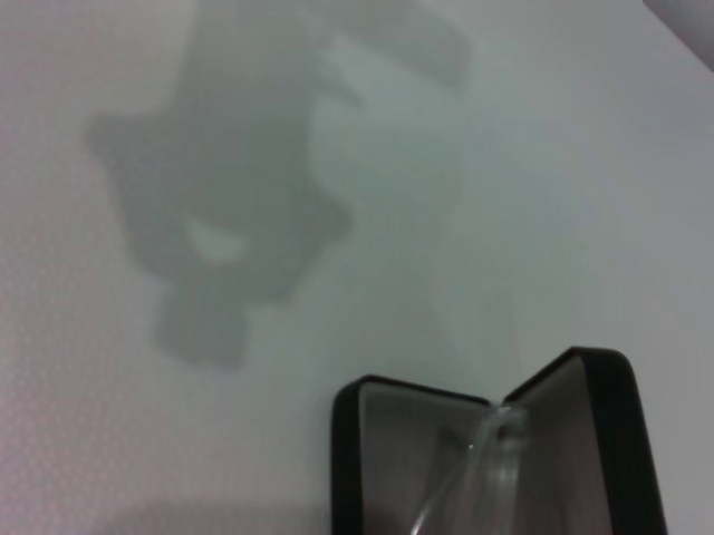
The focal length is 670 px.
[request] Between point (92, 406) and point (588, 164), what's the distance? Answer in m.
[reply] I'd say 0.317 meters.
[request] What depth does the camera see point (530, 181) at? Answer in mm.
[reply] 358 millimeters.
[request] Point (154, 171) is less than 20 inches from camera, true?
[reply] yep
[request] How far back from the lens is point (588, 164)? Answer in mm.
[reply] Approximately 403 millimeters.
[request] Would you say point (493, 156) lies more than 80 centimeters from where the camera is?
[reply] nope
